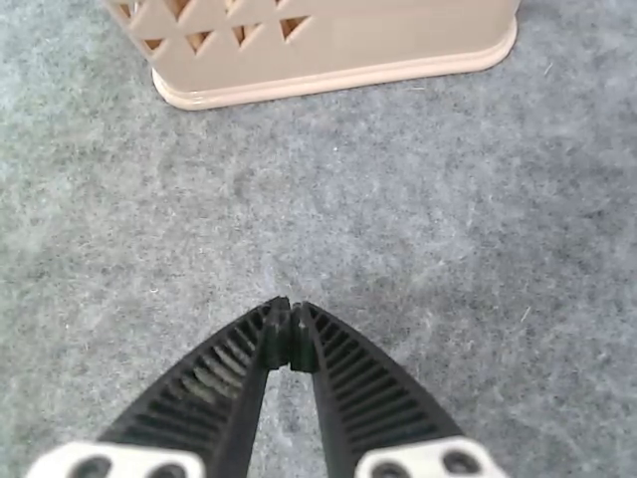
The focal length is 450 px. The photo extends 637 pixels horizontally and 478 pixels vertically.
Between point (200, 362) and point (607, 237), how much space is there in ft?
0.457

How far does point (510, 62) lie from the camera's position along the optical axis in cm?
17.7

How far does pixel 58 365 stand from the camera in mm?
159

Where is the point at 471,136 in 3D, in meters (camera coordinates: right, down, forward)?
(0.054, -0.039, 0.170)

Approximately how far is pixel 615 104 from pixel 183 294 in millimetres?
175

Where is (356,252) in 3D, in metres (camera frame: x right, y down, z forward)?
(0.010, 0.005, 0.162)

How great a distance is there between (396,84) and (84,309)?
14.6cm

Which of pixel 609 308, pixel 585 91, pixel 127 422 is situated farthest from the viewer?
pixel 585 91

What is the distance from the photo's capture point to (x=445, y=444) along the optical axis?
0.074m

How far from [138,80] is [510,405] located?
0.619 feet

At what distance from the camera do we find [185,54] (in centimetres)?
15.8

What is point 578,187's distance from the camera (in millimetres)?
161

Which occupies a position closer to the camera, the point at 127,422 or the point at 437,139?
the point at 127,422

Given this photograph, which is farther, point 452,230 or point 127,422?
point 452,230

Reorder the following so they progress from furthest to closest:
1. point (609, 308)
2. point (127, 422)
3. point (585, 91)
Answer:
1. point (585, 91)
2. point (609, 308)
3. point (127, 422)

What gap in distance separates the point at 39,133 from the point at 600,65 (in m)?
0.227

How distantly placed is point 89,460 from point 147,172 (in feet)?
0.424

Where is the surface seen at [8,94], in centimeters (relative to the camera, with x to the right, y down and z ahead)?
(-13.9, -6.3, 19.4)

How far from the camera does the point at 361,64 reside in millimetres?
172

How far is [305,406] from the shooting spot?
15.0 cm

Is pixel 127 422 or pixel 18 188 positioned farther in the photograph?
pixel 18 188

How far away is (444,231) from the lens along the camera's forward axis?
0.161 meters

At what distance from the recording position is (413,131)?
0.173 meters
